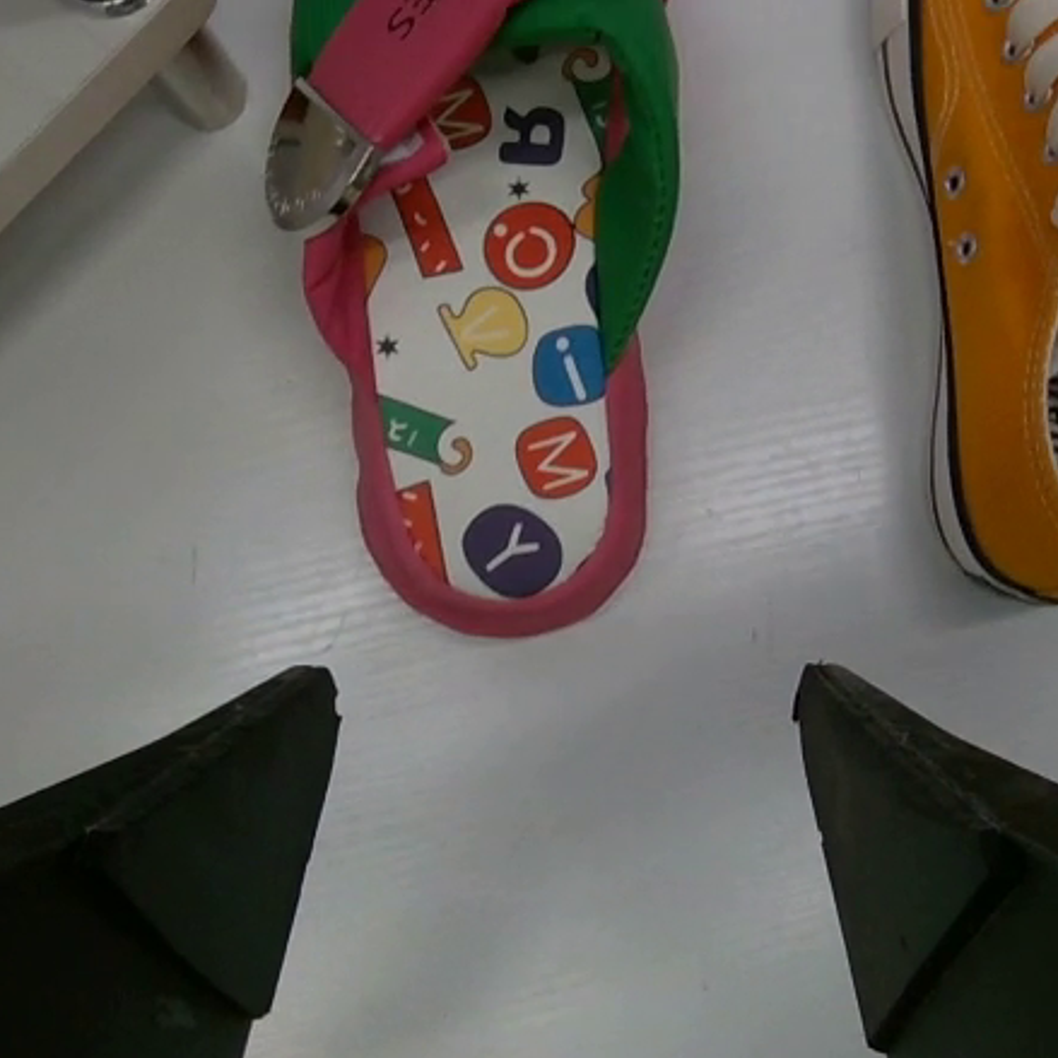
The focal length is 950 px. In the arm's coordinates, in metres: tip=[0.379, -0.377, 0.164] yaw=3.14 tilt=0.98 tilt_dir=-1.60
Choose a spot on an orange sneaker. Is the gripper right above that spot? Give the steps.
Orange sneaker: pixel (1037, 97)
Going straight down, the gripper lands at: (568, 671)
Offset right in the picture ≈ 0.122 m
Offset up in the picture ≈ 0.146 m
Picture right, in the arm's axes = (cos(yaw), sin(yaw)) = (cos(3.14), sin(3.14)) = (-1.000, 0.002)
Picture up, in the arm's axes = (-sin(yaw), cos(yaw)) = (-0.002, -1.000)
Move = offset right · picture right + offset up · picture up = 0.122 · (-1.000, 0.002) + 0.146 · (-0.002, -1.000) = (-0.122, -0.146) m
Goal = tip + move = (0.379, -0.377) + (-0.122, -0.146) = (0.257, -0.523) m
Distance to move = √((-0.122)² + (-0.146)²) = 0.190 m
Lined up (within 0.02 m)? 0.190 ≥ 0.02, so no
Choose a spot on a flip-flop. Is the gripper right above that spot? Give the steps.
Flip-flop: pixel (485, 266)
Going straight down, the gripper lands at: (568, 671)
Offset right in the picture ≈ -0.021 m
Offset up in the picture ≈ 0.114 m
Picture right, in the arm's axes = (cos(yaw), sin(yaw)) = (cos(3.14), sin(3.14)) = (-1.000, 0.002)
Picture up, in the arm's axes = (-sin(yaw), cos(yaw)) = (-0.002, -1.000)
Move = offset right · picture right + offset up · picture up = -0.021 · (-1.000, 0.002) + 0.114 · (-0.002, -1.000) = (0.021, -0.114) m
Goal = tip + move = (0.379, -0.377) + (0.021, -0.114) = (0.400, -0.491) m
Distance to move = √(0.021² + (-0.114)²) = 0.116 m
Lined up (within 0.02 m)? 0.116 ≥ 0.02, so no
